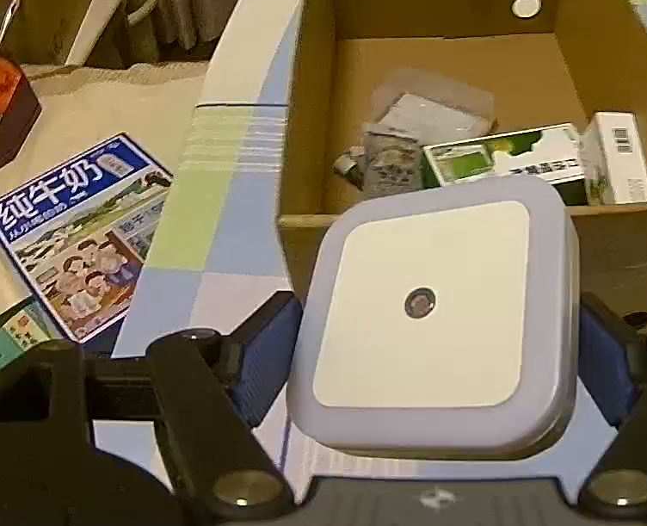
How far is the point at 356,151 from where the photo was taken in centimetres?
45.5

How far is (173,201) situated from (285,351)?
0.363m

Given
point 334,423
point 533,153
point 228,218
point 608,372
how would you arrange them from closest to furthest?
point 608,372
point 334,423
point 533,153
point 228,218

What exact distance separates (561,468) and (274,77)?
400mm

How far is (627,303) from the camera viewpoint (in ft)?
1.039

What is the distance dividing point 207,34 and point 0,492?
6.423ft

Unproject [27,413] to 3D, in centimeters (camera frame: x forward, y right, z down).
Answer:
(9.0, -4.6, 2.4)

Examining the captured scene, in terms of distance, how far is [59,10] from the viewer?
117.4 cm

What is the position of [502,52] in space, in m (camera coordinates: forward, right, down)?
(0.539, 0.159, -0.188)

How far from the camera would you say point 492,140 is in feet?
1.395

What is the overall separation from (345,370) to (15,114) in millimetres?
1010

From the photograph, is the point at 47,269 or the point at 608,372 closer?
the point at 608,372

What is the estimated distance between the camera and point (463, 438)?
11.4cm

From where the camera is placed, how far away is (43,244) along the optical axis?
679 millimetres

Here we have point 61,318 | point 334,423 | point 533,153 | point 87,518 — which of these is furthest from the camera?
point 61,318

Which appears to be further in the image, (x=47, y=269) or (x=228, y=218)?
(x=47, y=269)

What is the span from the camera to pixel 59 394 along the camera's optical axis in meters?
0.084

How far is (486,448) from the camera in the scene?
0.367ft

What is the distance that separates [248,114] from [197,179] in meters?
0.080

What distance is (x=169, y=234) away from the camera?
458mm

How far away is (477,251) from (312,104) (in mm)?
304

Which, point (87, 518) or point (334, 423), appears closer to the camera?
point (87, 518)

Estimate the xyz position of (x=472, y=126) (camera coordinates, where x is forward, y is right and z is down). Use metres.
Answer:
(0.483, 0.116, -0.105)
